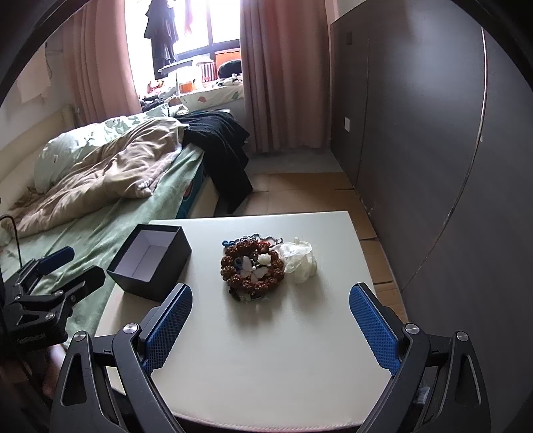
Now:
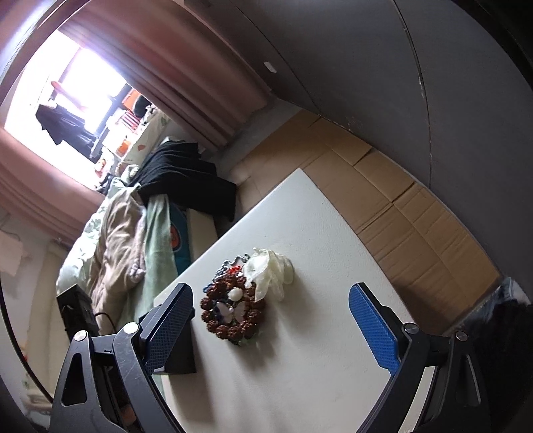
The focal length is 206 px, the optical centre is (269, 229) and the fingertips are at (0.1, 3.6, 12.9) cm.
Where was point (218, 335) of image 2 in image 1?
[232, 280]
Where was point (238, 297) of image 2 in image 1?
[266, 263]
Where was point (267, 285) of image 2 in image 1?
[297, 266]
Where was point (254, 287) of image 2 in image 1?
[282, 263]
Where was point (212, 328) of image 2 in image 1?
[229, 272]
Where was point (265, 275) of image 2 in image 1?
[301, 258]
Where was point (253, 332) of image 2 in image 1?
[260, 295]
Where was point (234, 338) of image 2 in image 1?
[241, 291]
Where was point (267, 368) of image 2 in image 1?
[258, 329]
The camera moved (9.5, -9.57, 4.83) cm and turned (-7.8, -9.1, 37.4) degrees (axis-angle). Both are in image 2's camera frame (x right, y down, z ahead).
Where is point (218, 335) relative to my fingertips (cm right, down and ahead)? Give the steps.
Same point in image 1: (232, 280)
Lens distortion: too large to triangulate
Depth by eye ≈ 22.5 cm
Right of the camera ≈ -6.3 cm
Down from the camera ≈ 13.2 cm
Offset = (right, down, depth) − fingertips = (-6.3, 13.2, 22.5) − (0.1, 3.6, 12.9) = (-6.4, 9.6, 9.6) cm
Would the fingertips close on that exact spot? no
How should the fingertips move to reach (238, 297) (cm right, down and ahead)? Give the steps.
Same point in image 1: (266, 263)
Lens distortion: small
Without the rotation = (266, 263) rotated by (7.8, 9.1, -37.4) degrees = (309, 221)
Disparity in y = 221 − 297 = -76 px
Pixels from centre = 221 − 229 = -8 px
Depth = (focal length × move down − pixels from centre × move ahead) / disparity = (206 × (-9.57) − (-8) × 4.83) / (-76) = (-1971.42 − (-38.64)) / (-76) = -1932.78 / (-76) = 25.4 cm
Right of the camera ≈ -4.0 cm
Down from the camera ≈ 8.9 cm
Offset = (right, down, depth) − fingertips = (-4.0, 8.9, 25.4) − (0.1, 3.6, 12.9) = (-4.1, 5.3, 12.5) cm
Would the fingertips close on that exact spot? no
